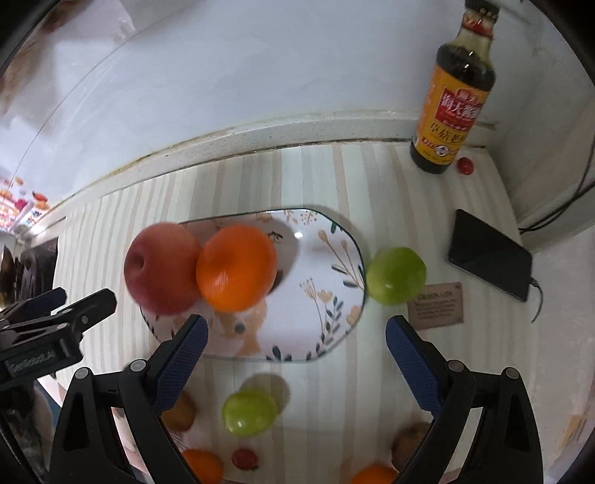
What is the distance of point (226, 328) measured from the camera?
241 mm

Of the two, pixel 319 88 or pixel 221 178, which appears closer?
pixel 319 88

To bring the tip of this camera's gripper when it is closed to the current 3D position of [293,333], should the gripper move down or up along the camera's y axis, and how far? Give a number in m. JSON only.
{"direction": "down", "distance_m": 0.045}

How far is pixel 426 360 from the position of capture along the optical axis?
0.07m

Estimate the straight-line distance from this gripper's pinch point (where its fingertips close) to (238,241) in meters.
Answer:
0.09

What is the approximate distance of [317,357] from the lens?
0.22 metres

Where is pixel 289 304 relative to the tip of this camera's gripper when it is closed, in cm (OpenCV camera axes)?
(-0.9, 1.6, 10.9)

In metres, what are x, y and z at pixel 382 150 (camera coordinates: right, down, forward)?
(0.115, -0.138, 0.273)

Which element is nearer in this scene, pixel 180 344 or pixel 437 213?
pixel 180 344

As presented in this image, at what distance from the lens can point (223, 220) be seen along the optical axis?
10.11 inches

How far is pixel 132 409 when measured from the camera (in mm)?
42

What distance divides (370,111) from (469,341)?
1.007ft

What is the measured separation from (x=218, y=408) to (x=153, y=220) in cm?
28.3

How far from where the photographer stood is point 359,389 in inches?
8.21

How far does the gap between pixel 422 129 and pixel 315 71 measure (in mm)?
136

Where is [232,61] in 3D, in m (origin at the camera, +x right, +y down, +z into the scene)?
(-0.066, -0.196, 0.168)

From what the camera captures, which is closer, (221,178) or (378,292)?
(378,292)

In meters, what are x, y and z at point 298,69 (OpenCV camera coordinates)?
(0.001, -0.193, 0.187)

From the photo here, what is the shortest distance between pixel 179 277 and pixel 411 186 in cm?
28.1

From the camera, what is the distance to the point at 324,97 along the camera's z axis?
8.98 inches

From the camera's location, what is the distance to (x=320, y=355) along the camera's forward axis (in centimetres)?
22.3

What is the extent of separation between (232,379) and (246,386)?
0.059 feet

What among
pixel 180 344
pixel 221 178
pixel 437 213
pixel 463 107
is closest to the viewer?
pixel 180 344

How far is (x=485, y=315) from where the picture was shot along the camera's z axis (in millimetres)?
203

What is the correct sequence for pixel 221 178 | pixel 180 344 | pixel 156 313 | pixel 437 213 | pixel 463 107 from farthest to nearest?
pixel 221 178, pixel 437 213, pixel 156 313, pixel 463 107, pixel 180 344

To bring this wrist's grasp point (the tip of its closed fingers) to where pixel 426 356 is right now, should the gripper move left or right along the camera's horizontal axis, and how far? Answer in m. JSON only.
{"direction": "right", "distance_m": 0.048}

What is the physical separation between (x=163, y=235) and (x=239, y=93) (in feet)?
0.59
